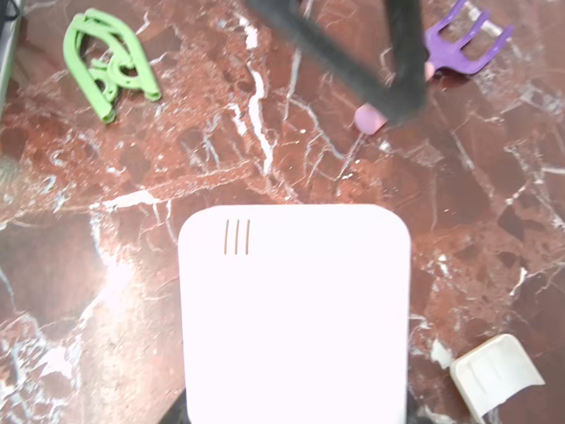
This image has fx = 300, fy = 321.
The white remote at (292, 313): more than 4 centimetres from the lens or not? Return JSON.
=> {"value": true}
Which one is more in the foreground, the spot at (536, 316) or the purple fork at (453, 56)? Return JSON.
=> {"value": "spot at (536, 316)"}
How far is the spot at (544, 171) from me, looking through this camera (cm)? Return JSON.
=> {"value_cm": 28.3}
